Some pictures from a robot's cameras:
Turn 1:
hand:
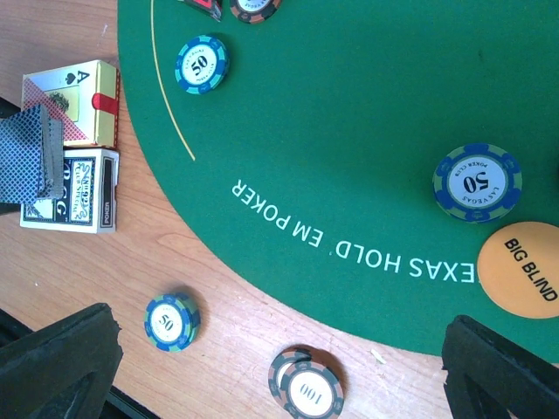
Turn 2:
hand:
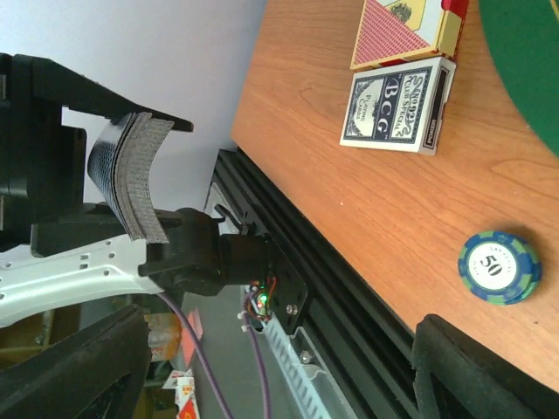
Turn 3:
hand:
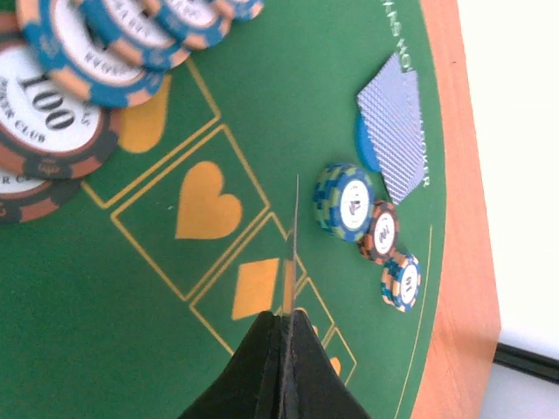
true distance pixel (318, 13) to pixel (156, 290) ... 0.151 metres
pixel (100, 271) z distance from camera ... 0.105 metres
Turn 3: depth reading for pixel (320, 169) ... 0.182 metres
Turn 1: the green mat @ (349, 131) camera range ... 0.210 metres
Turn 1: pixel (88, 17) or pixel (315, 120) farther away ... pixel (88, 17)
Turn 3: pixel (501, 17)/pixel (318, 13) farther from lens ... pixel (501, 17)
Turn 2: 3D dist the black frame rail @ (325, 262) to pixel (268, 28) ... 0.369 metres
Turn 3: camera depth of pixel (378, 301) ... 0.242 metres
